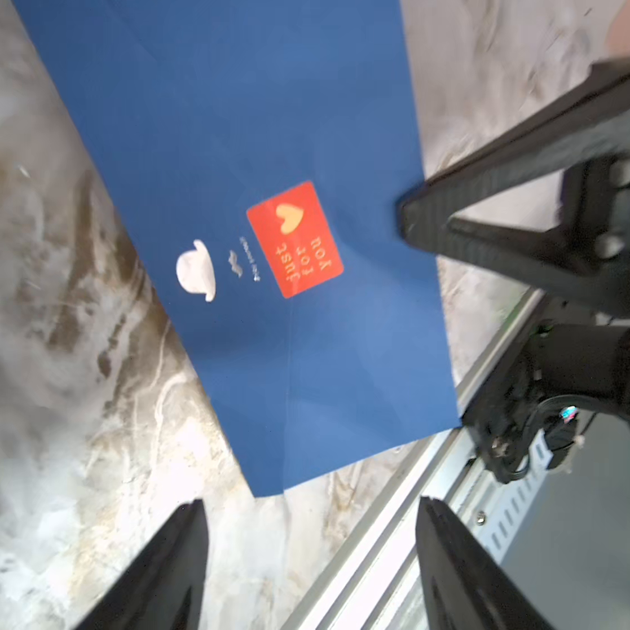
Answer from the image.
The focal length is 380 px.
In image terms, to be aligned with the gripper, the navy envelope must travel to the right.
The vertical direction in the picture that takes the red sticker to the navy envelope is up.
